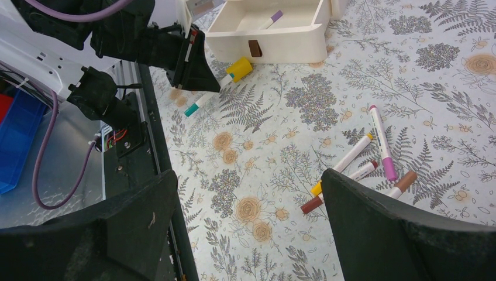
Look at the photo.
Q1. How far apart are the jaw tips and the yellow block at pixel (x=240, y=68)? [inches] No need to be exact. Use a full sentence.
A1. Measured from the fingertips, the yellow block at pixel (x=240, y=68) is 17 in away.

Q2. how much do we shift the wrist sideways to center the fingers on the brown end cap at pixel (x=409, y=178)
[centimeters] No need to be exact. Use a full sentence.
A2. To line the gripper up with the brown end cap at pixel (x=409, y=178), it needs to move 21 cm to the right.

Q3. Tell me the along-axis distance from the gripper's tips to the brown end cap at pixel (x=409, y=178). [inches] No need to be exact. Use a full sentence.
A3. The forward distance from the fingertips along the approach axis to the brown end cap at pixel (x=409, y=178) is 4 in.

